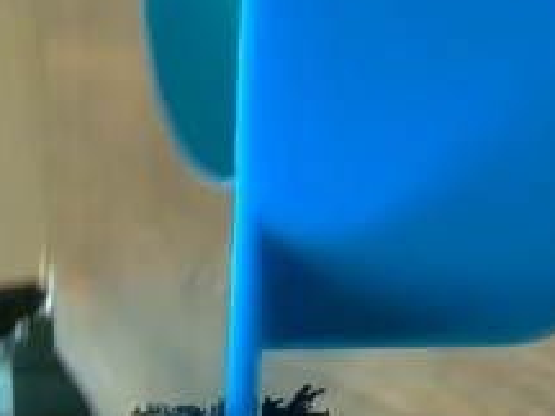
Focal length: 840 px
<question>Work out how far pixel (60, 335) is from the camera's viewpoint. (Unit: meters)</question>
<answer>1.135</answer>
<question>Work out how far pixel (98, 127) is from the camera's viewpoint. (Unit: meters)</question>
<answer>0.882</answer>
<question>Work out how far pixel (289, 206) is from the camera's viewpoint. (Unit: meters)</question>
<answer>0.089</answer>
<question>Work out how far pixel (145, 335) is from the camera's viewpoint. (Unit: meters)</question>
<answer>0.788</answer>
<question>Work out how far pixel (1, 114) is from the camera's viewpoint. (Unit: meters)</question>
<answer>1.077</answer>
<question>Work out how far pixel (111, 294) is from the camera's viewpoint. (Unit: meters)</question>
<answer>0.881</answer>
